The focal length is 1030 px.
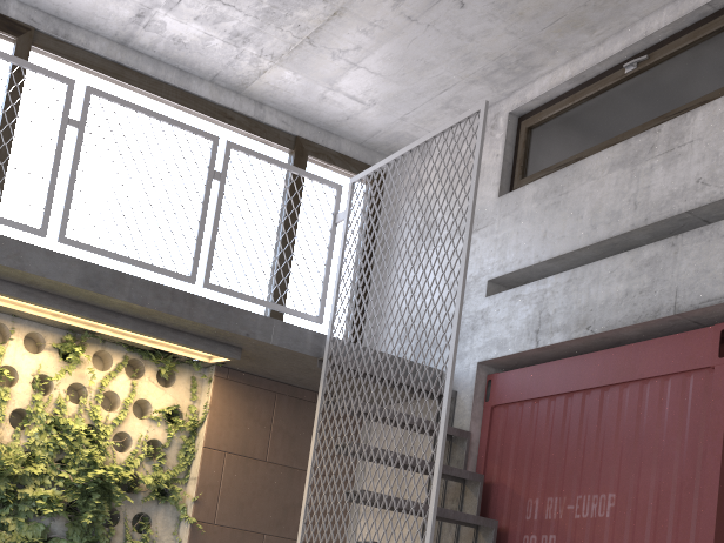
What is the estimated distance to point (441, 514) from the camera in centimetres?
587

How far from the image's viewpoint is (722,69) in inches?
233

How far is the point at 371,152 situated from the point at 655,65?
258cm

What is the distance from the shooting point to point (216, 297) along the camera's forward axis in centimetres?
739

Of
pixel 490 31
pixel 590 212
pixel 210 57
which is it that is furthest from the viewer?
pixel 210 57

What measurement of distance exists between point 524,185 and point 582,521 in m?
2.38

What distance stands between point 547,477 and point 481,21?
2767 mm

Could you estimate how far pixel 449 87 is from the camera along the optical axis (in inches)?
292

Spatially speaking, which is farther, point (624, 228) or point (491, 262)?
point (491, 262)

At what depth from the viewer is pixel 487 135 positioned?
748 cm

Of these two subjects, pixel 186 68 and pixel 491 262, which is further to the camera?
pixel 186 68

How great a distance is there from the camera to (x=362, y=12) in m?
6.73

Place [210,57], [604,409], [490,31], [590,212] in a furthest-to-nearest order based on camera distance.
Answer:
[210,57], [490,31], [590,212], [604,409]

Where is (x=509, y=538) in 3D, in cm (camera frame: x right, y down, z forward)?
(90, 160, 611)

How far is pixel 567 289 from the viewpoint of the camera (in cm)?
623

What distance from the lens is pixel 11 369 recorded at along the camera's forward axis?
21.4 feet

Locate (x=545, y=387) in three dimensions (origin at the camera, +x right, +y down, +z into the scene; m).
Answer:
(1.11, 0.69, 6.25)

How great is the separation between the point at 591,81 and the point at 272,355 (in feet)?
8.53

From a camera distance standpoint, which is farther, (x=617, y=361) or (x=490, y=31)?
(x=490, y=31)

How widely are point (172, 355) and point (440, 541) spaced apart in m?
2.17

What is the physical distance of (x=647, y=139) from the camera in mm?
6076

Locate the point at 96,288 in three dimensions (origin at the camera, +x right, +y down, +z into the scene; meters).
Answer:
(-1.49, 0.09, 5.85)

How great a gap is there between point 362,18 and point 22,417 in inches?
128
